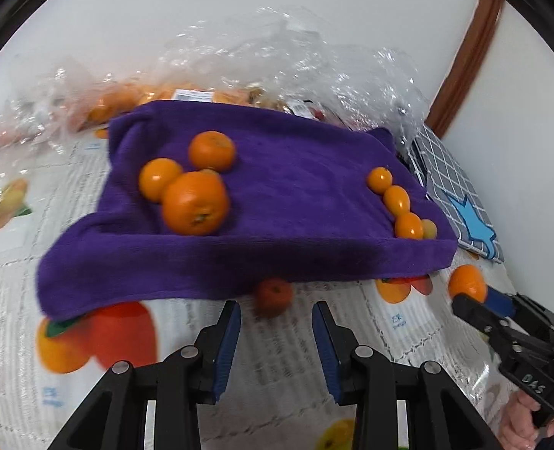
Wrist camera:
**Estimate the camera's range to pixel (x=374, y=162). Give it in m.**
0.321 meters

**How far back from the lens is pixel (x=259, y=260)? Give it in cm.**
12.7 centimeters

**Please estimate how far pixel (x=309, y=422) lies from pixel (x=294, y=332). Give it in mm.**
57 millimeters

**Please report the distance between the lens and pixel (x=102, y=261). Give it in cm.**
9.2 centimeters

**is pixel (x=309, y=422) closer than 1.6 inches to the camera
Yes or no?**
no

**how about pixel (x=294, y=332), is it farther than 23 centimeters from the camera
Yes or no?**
no

